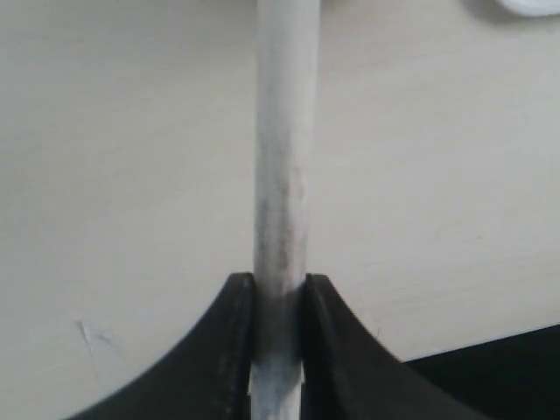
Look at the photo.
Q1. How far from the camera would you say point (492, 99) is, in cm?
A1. 27.5 centimetres.

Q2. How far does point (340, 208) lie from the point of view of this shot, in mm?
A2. Approximately 280 millimetres.

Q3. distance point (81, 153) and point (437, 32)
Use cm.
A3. It's about 24.1 centimetres.

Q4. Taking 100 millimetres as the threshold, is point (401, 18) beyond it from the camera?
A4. yep

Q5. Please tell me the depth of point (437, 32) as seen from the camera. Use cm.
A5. 27.4 centimetres or so.

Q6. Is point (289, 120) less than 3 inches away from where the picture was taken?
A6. nope

